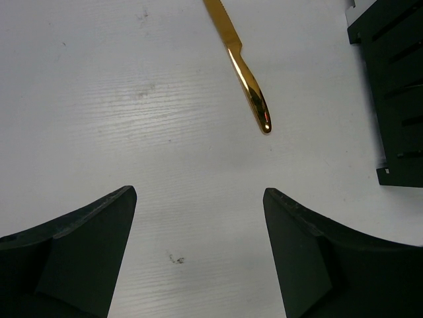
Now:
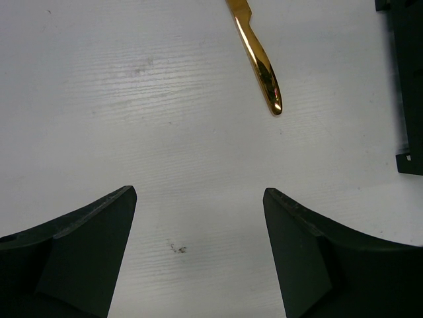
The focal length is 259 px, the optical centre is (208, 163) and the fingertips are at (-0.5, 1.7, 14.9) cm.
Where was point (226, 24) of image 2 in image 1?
[220, 55]
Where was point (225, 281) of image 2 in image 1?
[222, 291]
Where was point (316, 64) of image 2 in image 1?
[300, 89]
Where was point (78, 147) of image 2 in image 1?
[85, 163]
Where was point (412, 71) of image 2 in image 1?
[383, 94]
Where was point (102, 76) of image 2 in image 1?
[109, 99]
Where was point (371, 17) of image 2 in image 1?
[347, 49]
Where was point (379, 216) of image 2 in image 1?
[364, 226]
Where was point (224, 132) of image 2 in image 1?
[219, 149]
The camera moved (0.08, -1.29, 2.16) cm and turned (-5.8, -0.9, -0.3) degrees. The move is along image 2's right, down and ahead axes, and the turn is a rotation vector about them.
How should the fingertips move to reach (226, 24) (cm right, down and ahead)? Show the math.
Match in image 1: (220, 55)
Lens distortion: small
Without the rotation = (220, 55) rotated by (5.8, 0.9, 0.3) degrees = (225, 23)
Shift in x = 225 - 226 = -1 px, too small to triangulate
Depth: about 25.4 cm
Right of the camera = (x - centre x) * depth / focal length = (226 - 208) * 25.4 / 259 = 1.8 cm
Down from the camera = (y - centre y) * depth / focal length = (24 - 163) * 25.4 / 259 = -13.6 cm
Offset = (right, down, depth) - fingertips = (1.8, -13.6, 25.4) - (-0.5, 1.7, 14.9) = (2.3, -15.3, 10.5) cm
Is that point where the fingertips would close? no
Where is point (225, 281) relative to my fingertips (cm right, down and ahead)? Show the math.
Match in image 1: (222, 291)
Lens distortion: small
Without the rotation = (222, 291) rotated by (5.8, 0.9, 0.3) degrees = (225, 260)
Shift in y = 260 - 281 = -21 px
Pixels from centre = 260 - 163 = 97 px
Depth = (focal length * move down - pixels from centre * move ahead) / shift = (259 * (-1.29) - 97 * 2.16) / (-21) = (-334.11 - 209.52) / (-21) = -543.63 / (-21) = 25.9 cm
Right of the camera = (x - centre x) * depth / focal length = (225 - 208) * 25.9 / 259 = 1.7 cm
Down from the camera = (y - centre y) * depth / focal length = (281 - 163) * 25.9 / 259 = 11.8 cm
Offset = (right, down, depth) - fingertips = (1.7, 11.8, 25.9) - (-0.5, 1.7, 14.9) = (2.2, 10.1, 11.0) cm
Is that point where the fingertips would close? no
